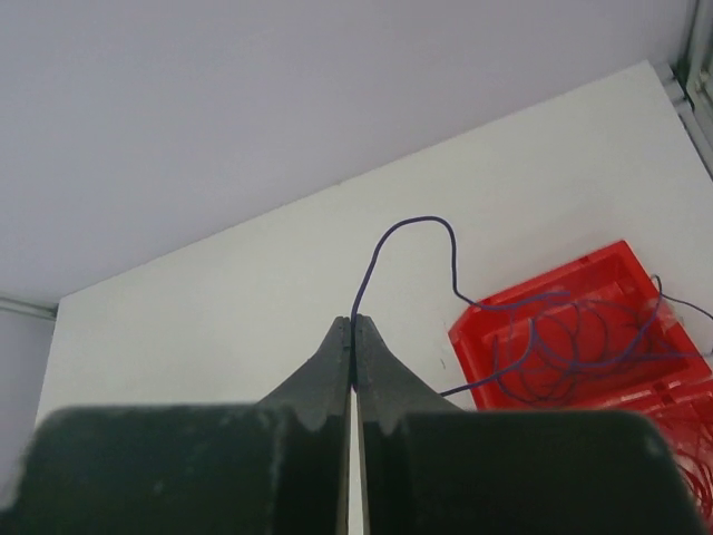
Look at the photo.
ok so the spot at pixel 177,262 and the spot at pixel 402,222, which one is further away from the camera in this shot The spot at pixel 177,262.
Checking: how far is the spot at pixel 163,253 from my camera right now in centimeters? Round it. 78 centimeters.
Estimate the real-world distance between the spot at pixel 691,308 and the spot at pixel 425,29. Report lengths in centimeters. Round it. 36 centimeters.
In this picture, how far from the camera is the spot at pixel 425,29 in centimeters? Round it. 43 centimeters.
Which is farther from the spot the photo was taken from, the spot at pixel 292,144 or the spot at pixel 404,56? The spot at pixel 292,144.
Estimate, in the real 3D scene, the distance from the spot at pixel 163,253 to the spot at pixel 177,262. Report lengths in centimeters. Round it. 4 centimeters.
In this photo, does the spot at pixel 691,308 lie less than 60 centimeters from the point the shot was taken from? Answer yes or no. Yes.
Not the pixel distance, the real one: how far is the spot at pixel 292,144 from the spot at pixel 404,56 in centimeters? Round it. 18 centimeters.
